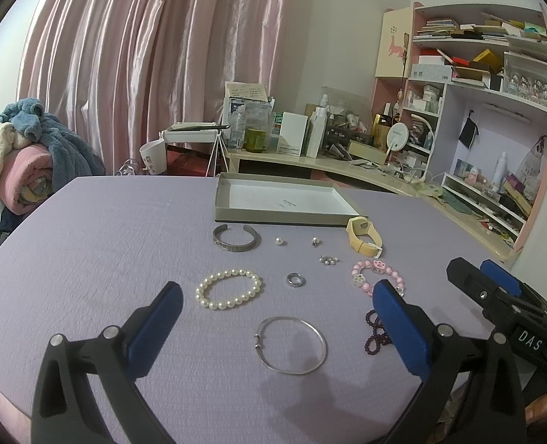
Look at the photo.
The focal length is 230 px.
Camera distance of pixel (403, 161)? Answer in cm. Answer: Estimated at 109.7 centimetres.
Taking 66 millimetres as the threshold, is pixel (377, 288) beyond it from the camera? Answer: yep
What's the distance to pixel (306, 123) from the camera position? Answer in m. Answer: About 0.928 metres.
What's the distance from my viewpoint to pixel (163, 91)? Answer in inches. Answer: Looks like 36.5 inches.
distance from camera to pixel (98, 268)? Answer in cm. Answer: The depth is 23.5 centimetres.
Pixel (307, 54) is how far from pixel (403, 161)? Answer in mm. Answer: They're about 823 millimetres apart.
